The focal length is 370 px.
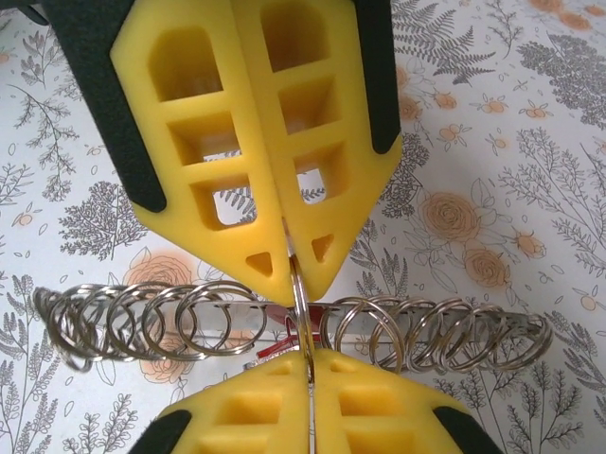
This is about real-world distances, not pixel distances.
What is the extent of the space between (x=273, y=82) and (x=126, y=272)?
19.5 cm

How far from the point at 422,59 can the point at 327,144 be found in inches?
12.71

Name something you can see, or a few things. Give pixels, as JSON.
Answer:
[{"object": "keyring", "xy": [142, 317]}]

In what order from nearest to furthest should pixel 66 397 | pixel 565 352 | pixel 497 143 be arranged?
1. pixel 66 397
2. pixel 565 352
3. pixel 497 143

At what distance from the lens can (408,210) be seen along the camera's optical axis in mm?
256

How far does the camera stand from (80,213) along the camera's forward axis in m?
0.239

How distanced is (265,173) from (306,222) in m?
0.013

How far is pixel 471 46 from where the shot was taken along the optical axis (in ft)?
1.164

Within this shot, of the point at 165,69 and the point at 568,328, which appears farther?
the point at 568,328

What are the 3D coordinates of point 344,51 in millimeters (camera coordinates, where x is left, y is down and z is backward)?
(-7, -30, -64)

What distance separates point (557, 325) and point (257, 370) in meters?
0.218

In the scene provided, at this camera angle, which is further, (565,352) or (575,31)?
(575,31)

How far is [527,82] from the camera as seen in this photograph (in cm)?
33.4

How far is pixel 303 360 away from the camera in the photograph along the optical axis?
82 mm

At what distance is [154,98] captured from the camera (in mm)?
60

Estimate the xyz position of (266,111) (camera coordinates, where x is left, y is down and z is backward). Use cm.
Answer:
(0.7, -2.0, -6.5)

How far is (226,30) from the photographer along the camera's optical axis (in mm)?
58

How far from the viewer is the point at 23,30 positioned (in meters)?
0.325
